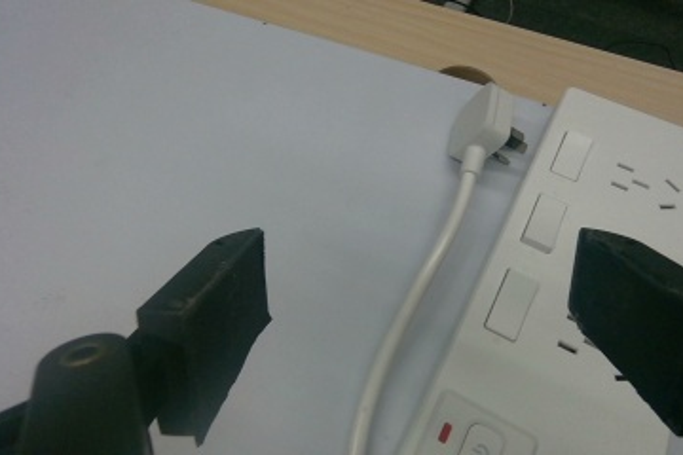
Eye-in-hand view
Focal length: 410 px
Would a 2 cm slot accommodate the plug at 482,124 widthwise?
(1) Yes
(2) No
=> (2)
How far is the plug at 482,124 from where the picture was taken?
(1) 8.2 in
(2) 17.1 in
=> (1)
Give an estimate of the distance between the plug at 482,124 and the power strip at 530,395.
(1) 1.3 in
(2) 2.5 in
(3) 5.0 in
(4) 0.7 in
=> (3)
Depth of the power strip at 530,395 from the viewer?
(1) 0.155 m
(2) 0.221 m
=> (1)
